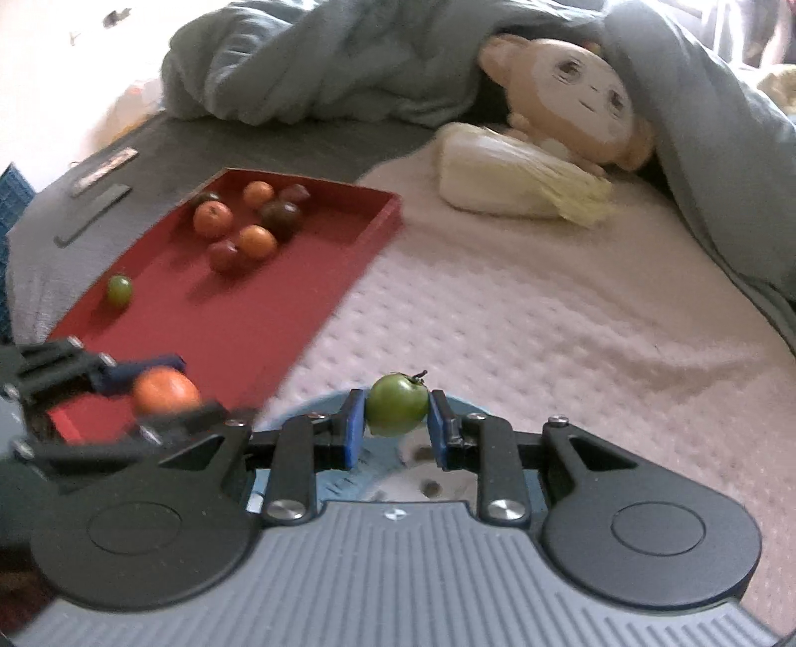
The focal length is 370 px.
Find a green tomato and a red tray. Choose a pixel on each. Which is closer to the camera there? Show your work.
Green tomato: at (396, 405), depth ≈ 13.6 cm
Red tray: at (239, 333), depth ≈ 27.5 cm
Comparison: 13.6 < 27.5
Answer: green tomato
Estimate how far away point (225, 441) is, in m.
0.081
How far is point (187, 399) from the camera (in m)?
0.163
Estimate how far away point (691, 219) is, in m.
0.336
